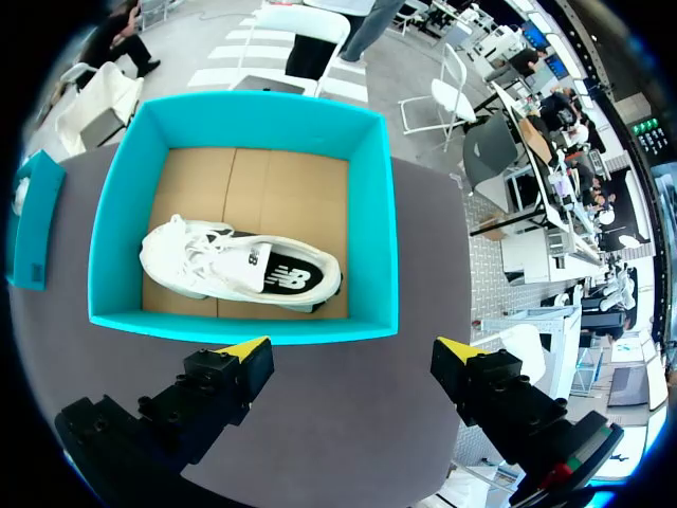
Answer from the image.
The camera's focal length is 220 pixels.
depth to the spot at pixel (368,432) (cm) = 34.0
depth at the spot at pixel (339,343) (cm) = 34.8
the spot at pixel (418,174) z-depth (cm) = 47.6
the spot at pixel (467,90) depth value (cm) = 232.1
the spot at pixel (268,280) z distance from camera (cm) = 27.6
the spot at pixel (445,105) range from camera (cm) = 119.5
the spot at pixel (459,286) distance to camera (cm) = 47.4
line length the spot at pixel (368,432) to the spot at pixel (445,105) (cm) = 177.7
